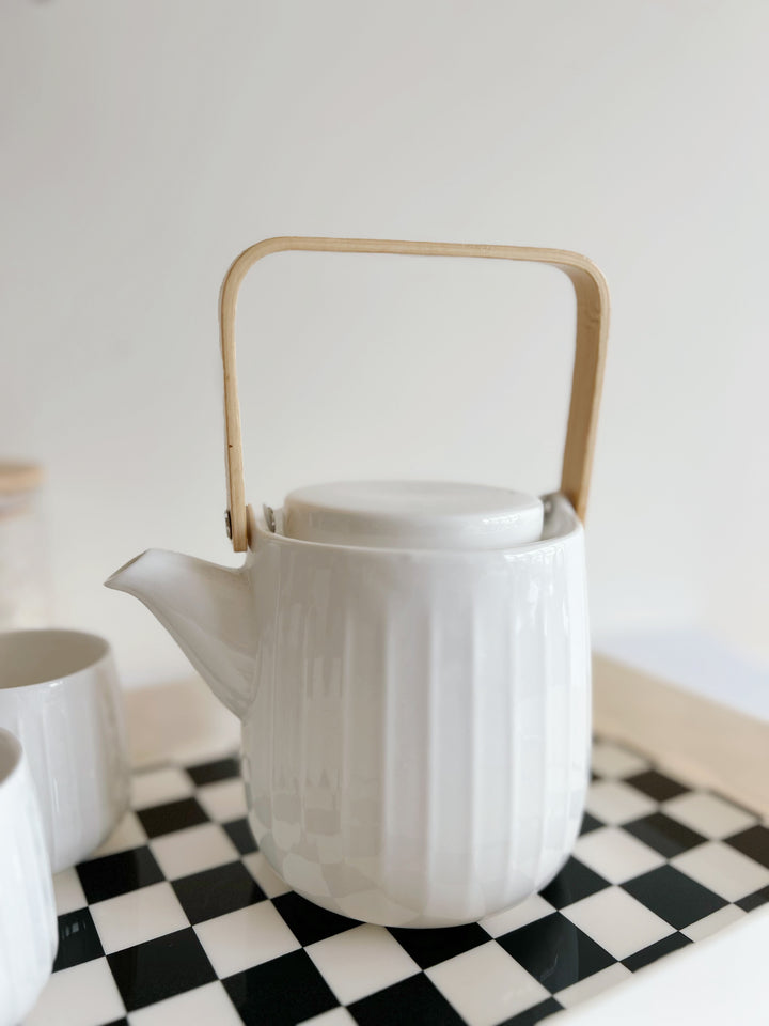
In this picture, how far from the camera is the bamboo arched handle at (x=581, y=368)?
a: 73.1 centimeters
b: 41.3 centimeters
b
Estimate the real-world distance between the bamboo arched handle at (x=581, y=368) and the teapot lid at (x=410, y=515).
a: 15.0 centimeters
b: 10.0 centimeters
b
Along the viewing direction, how far away is the teapot lid at (x=410, y=515)?
a: 35.6 centimeters
b: 16.9 centimeters
a
how far away is the white ceramic teapot from the camera in this shot
a: 18.6 centimeters
b: 34.9 centimeters
b
Tell me how far into the scene the teapot spout sits, measured from the camera.
a: 38.2 centimeters
b: 23.2 centimeters
c: 8.6 centimeters
d: 14.1 centimeters
a
